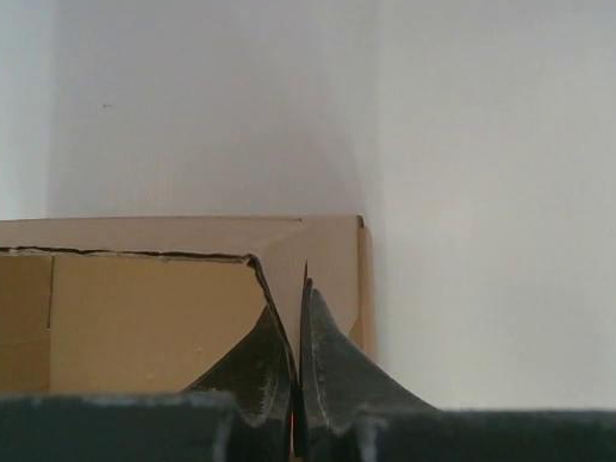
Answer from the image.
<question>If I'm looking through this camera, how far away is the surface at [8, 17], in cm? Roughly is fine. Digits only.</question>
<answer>42</answer>
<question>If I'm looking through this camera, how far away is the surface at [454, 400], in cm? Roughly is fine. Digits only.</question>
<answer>34</answer>
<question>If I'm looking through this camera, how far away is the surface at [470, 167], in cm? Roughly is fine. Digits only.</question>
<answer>35</answer>
